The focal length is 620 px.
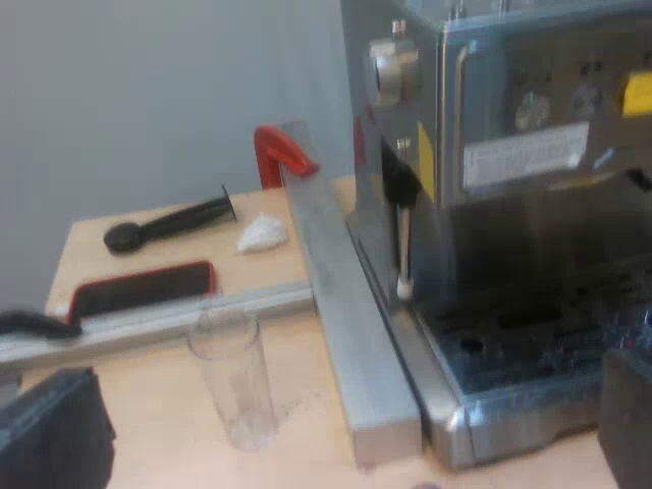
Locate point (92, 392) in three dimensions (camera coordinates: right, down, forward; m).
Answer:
(-0.044, 0.024, 0.114)

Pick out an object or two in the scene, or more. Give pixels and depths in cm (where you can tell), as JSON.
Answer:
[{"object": "clear measuring glass", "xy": [233, 377]}, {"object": "white crumpled scrap", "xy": [262, 233], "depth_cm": 72.2}, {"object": "metal bar", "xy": [342, 306], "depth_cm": 55.2}, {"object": "wooden table", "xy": [153, 397], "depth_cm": 55.6}]

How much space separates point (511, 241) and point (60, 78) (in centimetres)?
67.1

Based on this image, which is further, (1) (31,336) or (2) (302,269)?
(2) (302,269)

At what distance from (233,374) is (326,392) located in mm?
123

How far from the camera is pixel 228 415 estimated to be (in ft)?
1.543

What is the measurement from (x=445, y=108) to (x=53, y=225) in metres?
0.808

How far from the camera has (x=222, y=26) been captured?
2.835 ft

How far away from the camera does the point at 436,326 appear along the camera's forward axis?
0.509 m

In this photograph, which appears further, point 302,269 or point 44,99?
point 44,99

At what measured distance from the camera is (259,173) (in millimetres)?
864

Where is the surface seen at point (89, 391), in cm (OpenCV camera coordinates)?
(-4.4, 2.4, 11.3)

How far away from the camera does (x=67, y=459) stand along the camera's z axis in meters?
0.105

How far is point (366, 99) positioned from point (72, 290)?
0.420 m

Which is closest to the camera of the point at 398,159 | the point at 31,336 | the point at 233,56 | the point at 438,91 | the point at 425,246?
the point at 438,91

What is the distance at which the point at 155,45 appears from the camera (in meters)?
0.860

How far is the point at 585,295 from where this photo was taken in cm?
52.2

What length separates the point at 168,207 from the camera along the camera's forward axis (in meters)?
0.852
